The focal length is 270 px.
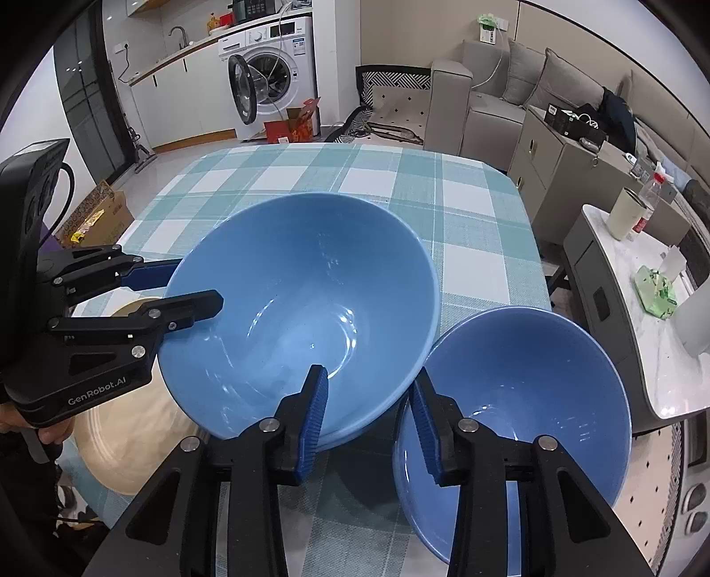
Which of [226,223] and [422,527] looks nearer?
[422,527]

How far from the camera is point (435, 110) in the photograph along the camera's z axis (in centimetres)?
101.6

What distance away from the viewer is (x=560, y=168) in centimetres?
56.1

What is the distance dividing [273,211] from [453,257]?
202 millimetres

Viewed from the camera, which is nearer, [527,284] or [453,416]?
[453,416]

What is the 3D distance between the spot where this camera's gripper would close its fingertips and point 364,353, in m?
0.05

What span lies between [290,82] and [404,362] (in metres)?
1.73

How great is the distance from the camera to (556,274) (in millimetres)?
680

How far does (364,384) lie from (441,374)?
1.84 inches

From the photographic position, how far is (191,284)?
15.9cm

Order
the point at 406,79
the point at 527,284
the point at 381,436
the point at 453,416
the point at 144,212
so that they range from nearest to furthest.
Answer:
the point at 453,416
the point at 381,436
the point at 527,284
the point at 144,212
the point at 406,79

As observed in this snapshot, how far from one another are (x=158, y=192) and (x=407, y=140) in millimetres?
1653

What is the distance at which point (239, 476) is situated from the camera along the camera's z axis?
0.05 m

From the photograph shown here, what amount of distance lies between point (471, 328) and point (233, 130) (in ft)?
7.20

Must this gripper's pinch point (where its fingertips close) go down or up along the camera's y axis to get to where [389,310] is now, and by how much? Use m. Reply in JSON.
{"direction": "up", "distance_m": 0.035}

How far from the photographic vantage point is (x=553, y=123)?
0.54m

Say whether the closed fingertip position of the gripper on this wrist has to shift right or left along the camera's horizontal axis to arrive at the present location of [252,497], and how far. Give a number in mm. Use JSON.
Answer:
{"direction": "left", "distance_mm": 28}

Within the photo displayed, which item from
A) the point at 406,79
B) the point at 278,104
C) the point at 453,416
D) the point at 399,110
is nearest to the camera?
the point at 453,416

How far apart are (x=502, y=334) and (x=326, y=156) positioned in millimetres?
426

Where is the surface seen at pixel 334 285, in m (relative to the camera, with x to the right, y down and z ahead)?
(-0.026, -0.017, 0.208)

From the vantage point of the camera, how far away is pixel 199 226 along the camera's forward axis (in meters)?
0.34

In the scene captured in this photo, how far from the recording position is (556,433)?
156 mm

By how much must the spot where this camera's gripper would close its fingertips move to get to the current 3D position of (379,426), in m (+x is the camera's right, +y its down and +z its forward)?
(0.008, 0.058, 0.073)

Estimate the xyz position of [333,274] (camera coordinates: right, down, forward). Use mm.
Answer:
(-27, -26, 207)

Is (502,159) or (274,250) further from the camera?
(502,159)

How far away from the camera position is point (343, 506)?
166mm

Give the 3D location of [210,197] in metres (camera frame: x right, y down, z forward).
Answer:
(-0.271, -0.189, 0.382)
